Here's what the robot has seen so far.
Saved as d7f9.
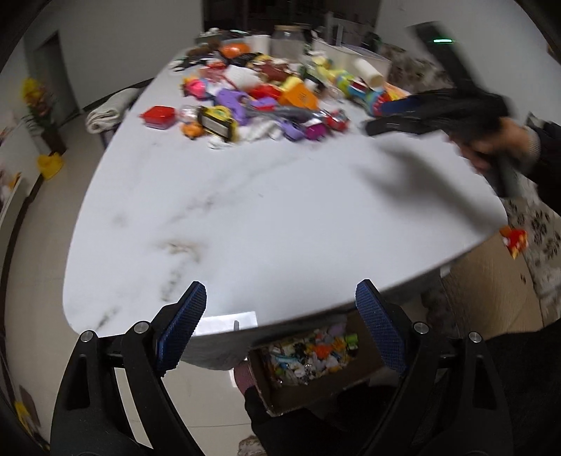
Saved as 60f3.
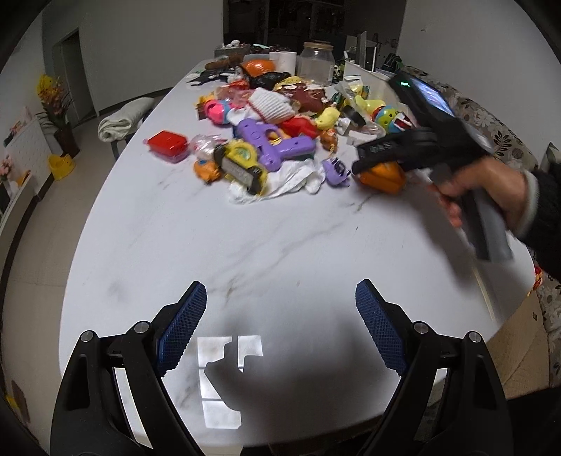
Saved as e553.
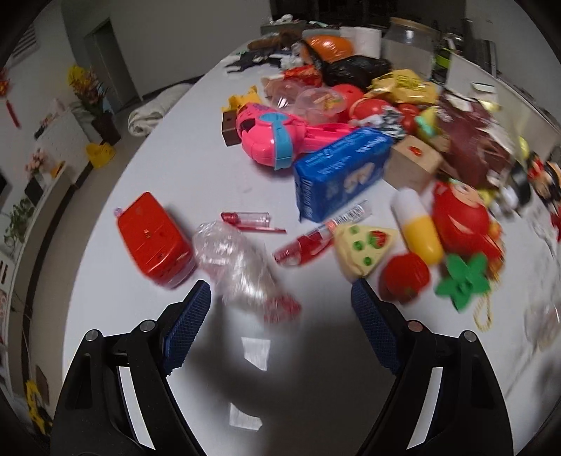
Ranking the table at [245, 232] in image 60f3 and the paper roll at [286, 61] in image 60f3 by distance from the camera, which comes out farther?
The paper roll.

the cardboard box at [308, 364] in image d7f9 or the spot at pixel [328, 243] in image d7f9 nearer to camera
The spot at pixel [328, 243] in image d7f9.

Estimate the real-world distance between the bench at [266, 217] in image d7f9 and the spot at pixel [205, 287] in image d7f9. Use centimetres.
9.4 cm.

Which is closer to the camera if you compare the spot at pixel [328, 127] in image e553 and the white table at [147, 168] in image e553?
The spot at pixel [328, 127] in image e553.

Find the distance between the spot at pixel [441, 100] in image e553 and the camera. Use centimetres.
10.4 cm.

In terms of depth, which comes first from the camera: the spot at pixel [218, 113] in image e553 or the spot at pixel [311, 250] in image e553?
The spot at pixel [311, 250] in image e553.

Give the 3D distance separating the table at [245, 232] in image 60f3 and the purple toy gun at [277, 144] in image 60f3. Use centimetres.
12.8 cm.

